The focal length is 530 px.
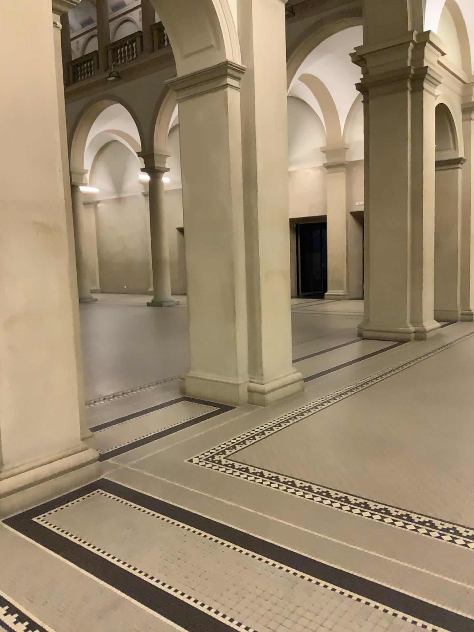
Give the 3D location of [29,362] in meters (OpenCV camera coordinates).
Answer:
(-1.27, 0.33, 3.23)

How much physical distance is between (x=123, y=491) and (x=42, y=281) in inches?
55.3

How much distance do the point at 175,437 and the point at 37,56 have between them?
286 centimetres

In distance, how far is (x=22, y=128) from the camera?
3.12 meters

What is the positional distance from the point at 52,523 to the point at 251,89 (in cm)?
403

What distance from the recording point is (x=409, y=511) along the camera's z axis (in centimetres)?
293

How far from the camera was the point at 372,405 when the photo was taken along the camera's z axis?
193 inches

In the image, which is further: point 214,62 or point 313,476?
point 214,62

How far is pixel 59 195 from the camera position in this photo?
131 inches

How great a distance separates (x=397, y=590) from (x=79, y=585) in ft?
4.62

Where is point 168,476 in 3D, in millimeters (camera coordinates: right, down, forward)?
(-453, 1113, 3498)

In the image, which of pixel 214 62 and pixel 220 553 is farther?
pixel 214 62

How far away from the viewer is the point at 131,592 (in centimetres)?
230

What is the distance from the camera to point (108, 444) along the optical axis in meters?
4.07

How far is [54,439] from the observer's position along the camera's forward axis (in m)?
3.36

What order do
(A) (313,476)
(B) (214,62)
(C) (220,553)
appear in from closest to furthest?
1. (C) (220,553)
2. (A) (313,476)
3. (B) (214,62)

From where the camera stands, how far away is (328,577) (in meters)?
2.36

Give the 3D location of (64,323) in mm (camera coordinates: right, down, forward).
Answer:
(-1107, 93, 3389)

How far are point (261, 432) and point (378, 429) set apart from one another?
0.94 metres

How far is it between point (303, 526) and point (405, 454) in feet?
4.11

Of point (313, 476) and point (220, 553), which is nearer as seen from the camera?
point (220, 553)

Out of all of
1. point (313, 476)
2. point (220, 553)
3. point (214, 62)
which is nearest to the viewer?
point (220, 553)

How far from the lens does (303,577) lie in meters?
2.37
